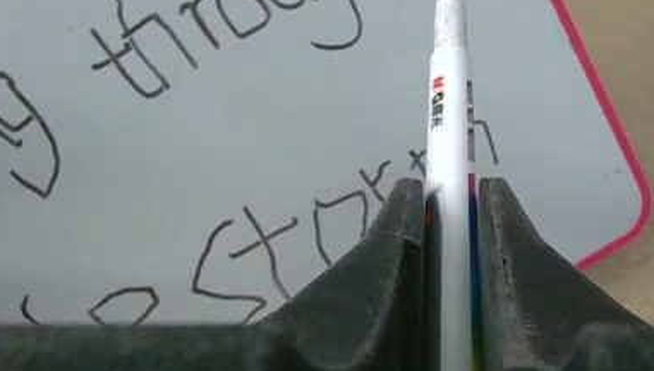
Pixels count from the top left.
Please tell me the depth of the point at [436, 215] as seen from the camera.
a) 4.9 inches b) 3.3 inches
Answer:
a
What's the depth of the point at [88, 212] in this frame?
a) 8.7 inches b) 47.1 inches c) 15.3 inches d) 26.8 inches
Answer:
c
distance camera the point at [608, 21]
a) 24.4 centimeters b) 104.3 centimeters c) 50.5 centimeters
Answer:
c
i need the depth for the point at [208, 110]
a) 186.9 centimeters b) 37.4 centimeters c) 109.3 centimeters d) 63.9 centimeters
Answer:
b
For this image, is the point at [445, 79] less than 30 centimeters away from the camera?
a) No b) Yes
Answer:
b
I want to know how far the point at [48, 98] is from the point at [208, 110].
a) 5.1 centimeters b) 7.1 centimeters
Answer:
b
